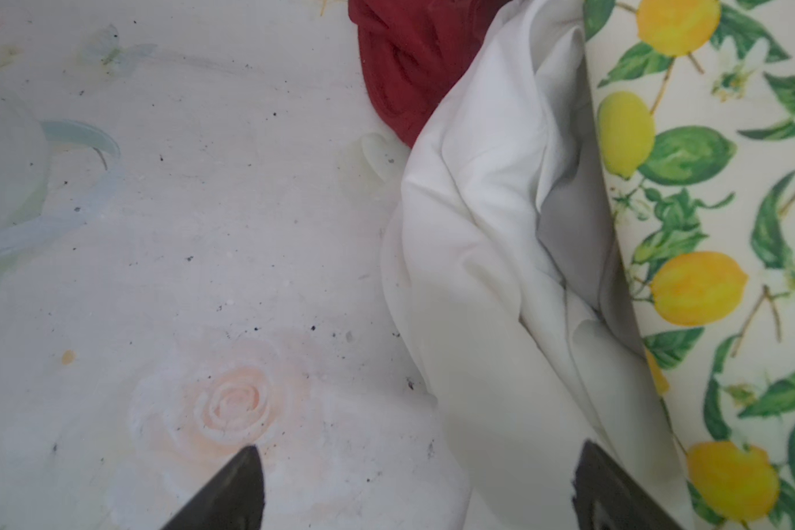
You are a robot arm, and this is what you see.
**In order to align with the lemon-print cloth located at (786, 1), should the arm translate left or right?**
Right

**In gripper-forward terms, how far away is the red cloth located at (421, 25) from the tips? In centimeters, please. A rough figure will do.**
21 cm

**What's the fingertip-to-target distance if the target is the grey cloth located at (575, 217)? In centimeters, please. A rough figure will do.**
11 cm

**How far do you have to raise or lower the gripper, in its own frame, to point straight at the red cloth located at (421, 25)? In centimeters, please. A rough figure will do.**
9 cm up

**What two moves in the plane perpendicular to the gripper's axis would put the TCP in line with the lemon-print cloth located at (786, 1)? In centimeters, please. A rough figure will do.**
11 cm right, 10 cm up

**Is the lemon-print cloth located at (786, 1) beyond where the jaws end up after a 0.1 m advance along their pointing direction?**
No

